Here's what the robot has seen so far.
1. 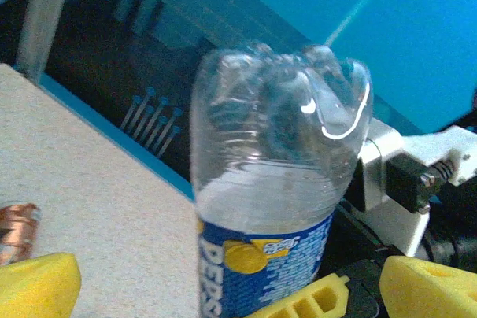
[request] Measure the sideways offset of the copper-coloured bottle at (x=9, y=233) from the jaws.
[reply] 27.8 centimetres to the left
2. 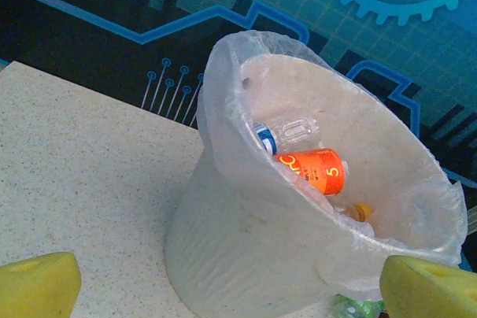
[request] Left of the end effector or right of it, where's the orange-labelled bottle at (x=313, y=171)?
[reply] right
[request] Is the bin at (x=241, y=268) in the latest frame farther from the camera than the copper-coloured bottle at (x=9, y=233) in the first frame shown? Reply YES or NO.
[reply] NO
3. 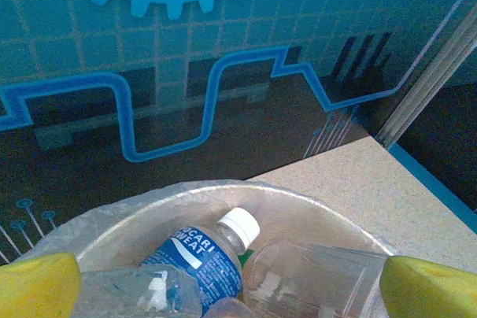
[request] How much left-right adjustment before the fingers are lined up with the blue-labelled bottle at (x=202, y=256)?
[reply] 1.7 centimetres to the left
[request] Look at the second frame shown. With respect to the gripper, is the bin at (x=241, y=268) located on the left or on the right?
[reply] right
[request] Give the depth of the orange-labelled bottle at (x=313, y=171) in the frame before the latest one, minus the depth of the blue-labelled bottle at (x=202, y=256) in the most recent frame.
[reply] 14.2 centimetres
